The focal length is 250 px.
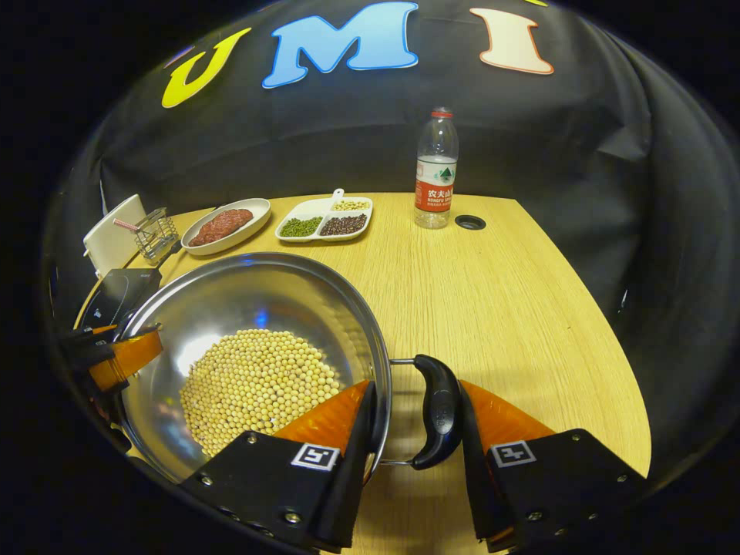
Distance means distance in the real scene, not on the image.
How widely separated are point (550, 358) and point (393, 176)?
18.33 inches

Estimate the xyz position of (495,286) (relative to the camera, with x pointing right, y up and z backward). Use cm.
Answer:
(14.1, -1.1, -25.4)

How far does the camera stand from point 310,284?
0.669 feet

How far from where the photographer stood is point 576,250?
420 mm

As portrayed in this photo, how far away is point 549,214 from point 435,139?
1.130ft

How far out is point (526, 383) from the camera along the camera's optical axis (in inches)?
6.11

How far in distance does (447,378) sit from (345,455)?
70 mm

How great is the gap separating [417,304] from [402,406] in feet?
0.391

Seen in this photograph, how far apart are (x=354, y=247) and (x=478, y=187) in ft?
1.038

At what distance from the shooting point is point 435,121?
27.1cm

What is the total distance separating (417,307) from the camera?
24.6 centimetres

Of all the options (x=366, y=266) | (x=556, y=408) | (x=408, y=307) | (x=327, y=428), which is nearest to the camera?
(x=327, y=428)

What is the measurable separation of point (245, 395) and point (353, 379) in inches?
3.97

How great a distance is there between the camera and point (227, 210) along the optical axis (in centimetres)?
48.7

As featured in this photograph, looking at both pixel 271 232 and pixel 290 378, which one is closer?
pixel 290 378

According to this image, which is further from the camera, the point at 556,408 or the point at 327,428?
the point at 556,408

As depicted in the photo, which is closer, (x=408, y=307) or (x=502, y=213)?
(x=408, y=307)

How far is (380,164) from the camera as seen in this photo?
0.466 m

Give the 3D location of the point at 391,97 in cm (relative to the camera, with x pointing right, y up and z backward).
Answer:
(2.1, 39.2, -35.4)

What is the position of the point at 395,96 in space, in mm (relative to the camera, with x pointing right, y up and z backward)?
(29, 392, -351)

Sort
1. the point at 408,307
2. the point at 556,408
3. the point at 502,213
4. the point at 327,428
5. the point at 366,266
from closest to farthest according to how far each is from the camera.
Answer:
the point at 327,428, the point at 556,408, the point at 408,307, the point at 366,266, the point at 502,213

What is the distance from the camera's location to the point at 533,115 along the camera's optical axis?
30.0 cm

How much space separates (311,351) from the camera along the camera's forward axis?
0.206 m
